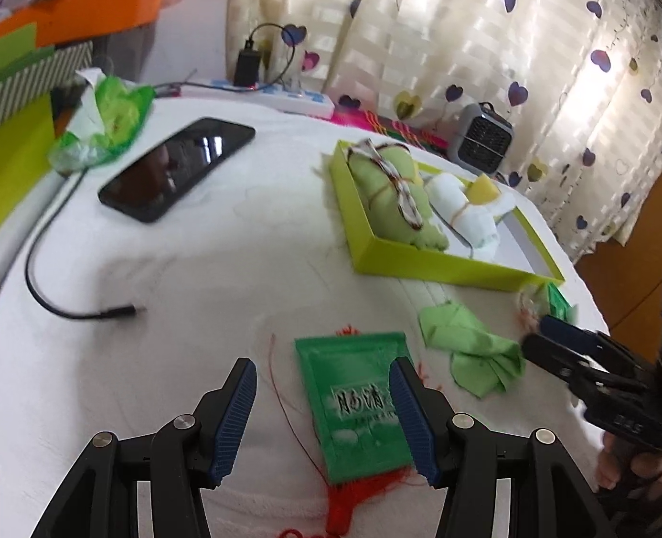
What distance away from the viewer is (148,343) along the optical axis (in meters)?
0.133

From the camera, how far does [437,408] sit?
0.264 feet

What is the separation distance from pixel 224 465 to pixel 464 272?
0.727ft

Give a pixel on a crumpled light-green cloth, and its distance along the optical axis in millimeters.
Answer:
(470,350), 192 millimeters

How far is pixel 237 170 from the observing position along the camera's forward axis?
0.251 m

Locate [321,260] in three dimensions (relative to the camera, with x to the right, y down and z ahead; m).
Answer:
(-0.007, -0.006, 0.212)

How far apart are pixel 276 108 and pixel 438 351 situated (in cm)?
41.5

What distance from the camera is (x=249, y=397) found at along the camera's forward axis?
0.331ft

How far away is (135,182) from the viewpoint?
197 millimetres

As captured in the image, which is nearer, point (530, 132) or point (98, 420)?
point (98, 420)

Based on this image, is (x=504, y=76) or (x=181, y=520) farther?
(x=504, y=76)

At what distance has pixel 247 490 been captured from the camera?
10.3 centimetres

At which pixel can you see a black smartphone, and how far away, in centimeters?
(179, 168), 21.8 centimeters

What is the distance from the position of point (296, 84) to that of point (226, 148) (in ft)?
0.903

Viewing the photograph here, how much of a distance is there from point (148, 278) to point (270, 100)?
0.366 m

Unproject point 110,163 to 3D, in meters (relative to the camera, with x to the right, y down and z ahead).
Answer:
(-0.212, -0.107, 0.213)

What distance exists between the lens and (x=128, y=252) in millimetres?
165

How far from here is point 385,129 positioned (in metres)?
0.511
